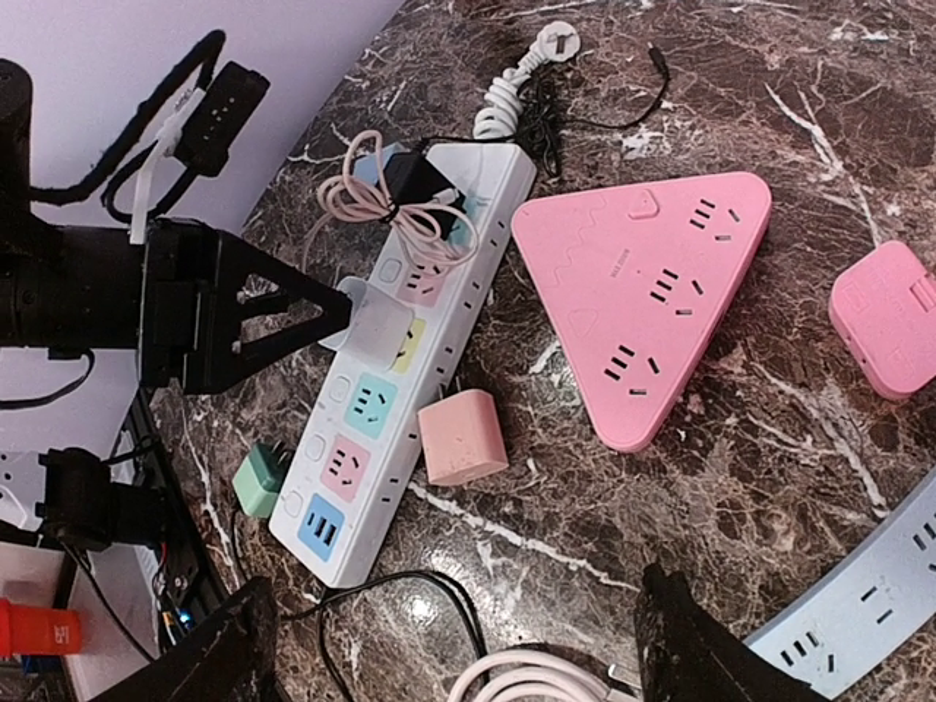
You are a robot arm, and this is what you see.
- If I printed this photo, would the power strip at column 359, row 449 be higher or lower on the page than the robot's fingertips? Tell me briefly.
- In the photo, the power strip at column 359, row 449 appears higher than the robot's fingertips.
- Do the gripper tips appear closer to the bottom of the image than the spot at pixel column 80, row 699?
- No.
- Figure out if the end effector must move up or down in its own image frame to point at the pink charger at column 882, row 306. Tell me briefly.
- Needs to go up.
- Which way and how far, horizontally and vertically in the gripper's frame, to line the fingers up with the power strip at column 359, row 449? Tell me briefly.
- The gripper should go 58mm to the left and 91mm down.
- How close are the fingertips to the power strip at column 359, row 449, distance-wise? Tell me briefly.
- 206mm.
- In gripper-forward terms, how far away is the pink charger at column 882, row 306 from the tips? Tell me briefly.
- Close to 99mm.
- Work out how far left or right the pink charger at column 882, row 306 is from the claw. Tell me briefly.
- 192mm to the right, more or less.
